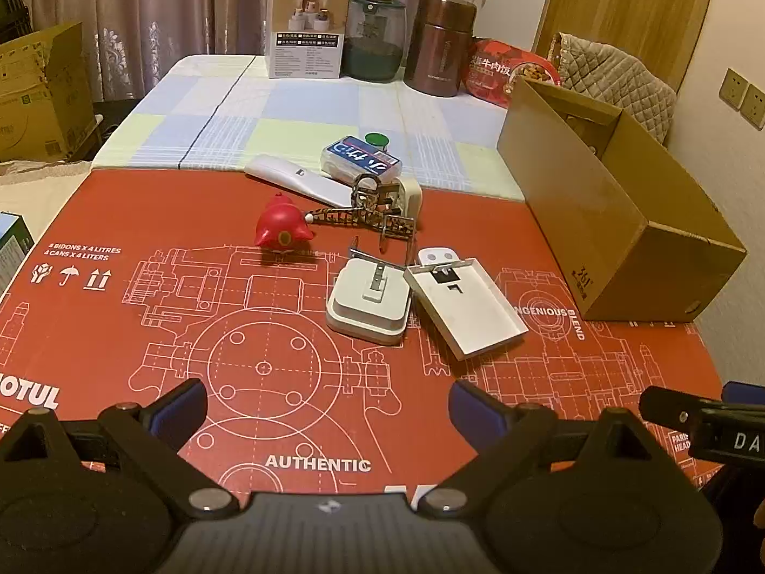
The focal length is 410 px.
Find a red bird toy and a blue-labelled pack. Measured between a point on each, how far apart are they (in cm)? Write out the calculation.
Red bird toy: at (280, 230), depth ≈ 34.5 cm
Blue-labelled pack: at (361, 160), depth ≈ 44.4 cm
Gap in the image plane ≈ 12.4 cm
Depth gap = 44.4 − 34.5 = 9.9 cm
Distance = √(gap in the image plane² + depth gap²) = √(12.4² + 9.9²) = 15.9 cm
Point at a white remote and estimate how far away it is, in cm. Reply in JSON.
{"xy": [296, 179], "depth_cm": 43.8}
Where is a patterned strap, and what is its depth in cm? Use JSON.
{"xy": [367, 214], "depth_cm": 40.1}
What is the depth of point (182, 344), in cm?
30.0
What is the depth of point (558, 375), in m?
0.31
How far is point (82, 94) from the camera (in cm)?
103.5
